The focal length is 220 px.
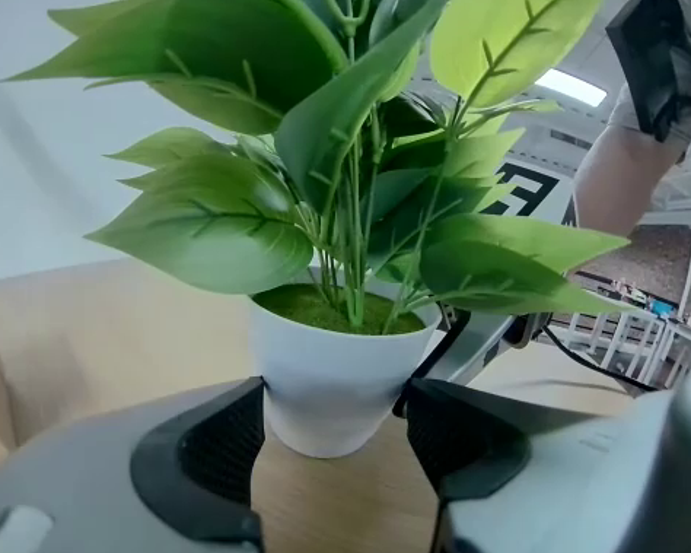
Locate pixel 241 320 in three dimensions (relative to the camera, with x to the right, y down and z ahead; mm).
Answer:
(-122, 52, 240)

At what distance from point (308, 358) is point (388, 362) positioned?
0.090ft

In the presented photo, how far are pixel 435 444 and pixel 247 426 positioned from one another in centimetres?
6.9

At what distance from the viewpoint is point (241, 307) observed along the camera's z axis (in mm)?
269

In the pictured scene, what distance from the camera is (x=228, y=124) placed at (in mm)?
66

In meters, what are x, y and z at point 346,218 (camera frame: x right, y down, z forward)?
(0.000, -0.021, 0.076)

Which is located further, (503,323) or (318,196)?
(503,323)

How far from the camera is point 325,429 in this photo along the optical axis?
3.44 inches

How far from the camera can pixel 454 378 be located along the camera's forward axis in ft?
0.367

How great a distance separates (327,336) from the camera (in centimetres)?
6.6

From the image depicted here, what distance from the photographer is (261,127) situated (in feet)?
0.220

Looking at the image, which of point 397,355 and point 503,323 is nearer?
point 397,355

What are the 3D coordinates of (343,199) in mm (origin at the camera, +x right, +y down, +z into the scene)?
(-1, -27, 74)

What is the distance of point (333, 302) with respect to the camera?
96 mm

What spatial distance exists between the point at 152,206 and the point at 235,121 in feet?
0.140

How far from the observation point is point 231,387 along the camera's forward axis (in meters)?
0.069

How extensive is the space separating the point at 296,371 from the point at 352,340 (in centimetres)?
2.6

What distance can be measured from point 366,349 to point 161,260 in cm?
7.6

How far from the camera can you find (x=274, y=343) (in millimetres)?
74

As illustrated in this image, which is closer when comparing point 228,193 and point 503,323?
point 228,193
